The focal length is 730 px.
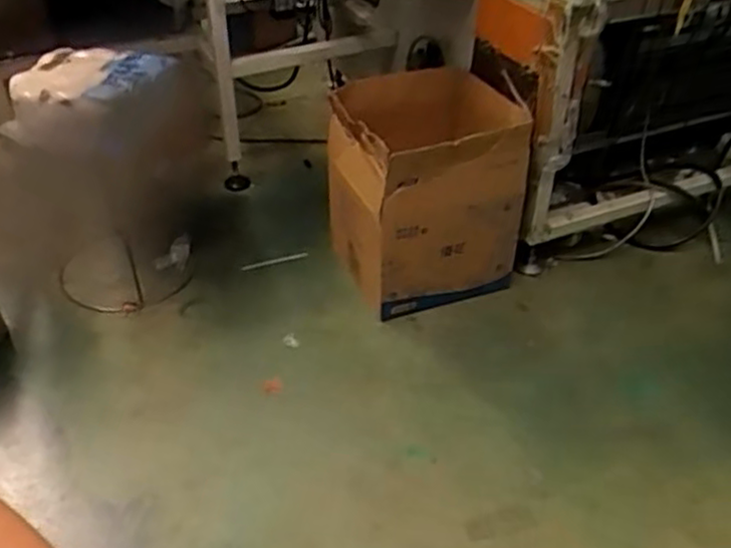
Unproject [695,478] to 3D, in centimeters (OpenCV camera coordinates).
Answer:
(66.3, 41.0, 147.6)

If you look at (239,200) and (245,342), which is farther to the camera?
(239,200)

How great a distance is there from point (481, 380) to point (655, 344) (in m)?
0.443

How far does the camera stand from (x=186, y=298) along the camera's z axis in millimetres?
1853

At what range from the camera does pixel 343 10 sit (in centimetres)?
250.7

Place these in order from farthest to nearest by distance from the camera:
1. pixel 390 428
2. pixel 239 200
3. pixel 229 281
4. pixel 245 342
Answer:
pixel 239 200 → pixel 229 281 → pixel 245 342 → pixel 390 428

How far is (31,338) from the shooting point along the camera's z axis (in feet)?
5.915

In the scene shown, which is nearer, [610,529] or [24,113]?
[610,529]

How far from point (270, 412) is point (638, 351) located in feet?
2.860

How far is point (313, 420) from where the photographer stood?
157.0cm

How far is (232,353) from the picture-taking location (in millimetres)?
1719

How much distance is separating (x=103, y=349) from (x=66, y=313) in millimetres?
154

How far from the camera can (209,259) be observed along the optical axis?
1979mm

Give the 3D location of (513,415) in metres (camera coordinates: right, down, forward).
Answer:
(0.325, 0.309, 1.611)

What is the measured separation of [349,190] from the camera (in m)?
1.844

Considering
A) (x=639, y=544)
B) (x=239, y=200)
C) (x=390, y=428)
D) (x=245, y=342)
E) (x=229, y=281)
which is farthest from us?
(x=239, y=200)

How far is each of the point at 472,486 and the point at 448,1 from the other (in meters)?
1.198

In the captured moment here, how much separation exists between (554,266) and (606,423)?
0.579m

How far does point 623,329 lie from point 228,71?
1.280 metres

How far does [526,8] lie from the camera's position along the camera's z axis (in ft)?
5.723

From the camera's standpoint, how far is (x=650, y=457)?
5.022 ft

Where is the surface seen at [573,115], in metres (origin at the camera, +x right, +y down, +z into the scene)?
(0.487, -0.370, 1.718)

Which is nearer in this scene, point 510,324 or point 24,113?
point 24,113
